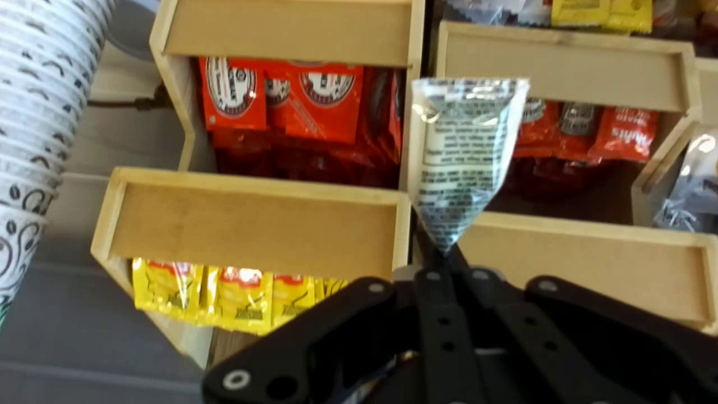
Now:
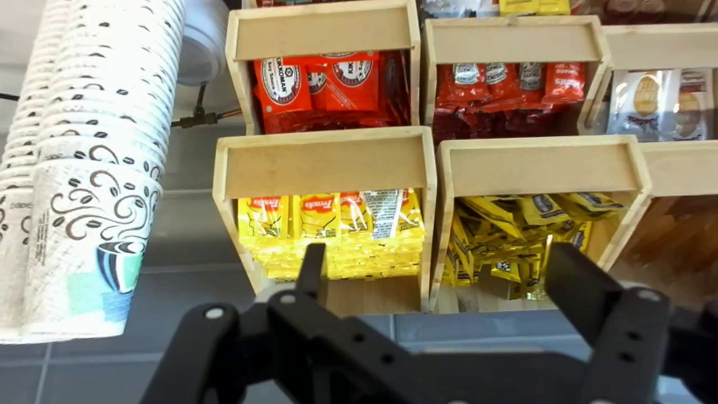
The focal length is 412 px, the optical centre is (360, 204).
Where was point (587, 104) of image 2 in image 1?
[652, 165]
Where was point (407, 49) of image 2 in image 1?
[402, 68]
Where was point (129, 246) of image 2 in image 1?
out of view
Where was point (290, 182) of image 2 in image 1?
[200, 245]
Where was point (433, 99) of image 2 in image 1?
hidden
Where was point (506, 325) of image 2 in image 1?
hidden
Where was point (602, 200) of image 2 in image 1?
hidden
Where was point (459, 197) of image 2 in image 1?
hidden
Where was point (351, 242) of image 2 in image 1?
hidden
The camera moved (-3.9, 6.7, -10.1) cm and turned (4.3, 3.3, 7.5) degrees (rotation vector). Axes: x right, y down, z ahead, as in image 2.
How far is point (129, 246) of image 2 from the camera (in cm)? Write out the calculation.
Same point in image 1: out of view, so can't triangulate
Estimated depth ~ 30.9 cm
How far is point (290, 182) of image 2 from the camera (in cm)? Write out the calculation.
Same point in image 1: (200, 245)
Lens distortion: small
Corrected for the turn = (200, 245) rotated by (-4.3, -3.3, -7.5) degrees = (179, 301)
Parallax in y = 301 - 182 = 119 px
Pixels from centre = 301 - 204 = 97 px
Depth = (focal length * move down - pixels from centre * move ahead) / parallax = (412 * 6.7 - 97 * (-10.1)) / 119 = (2760.4 - (-979.7)) / 119 = 3740.1 / 119 = 31.4 cm
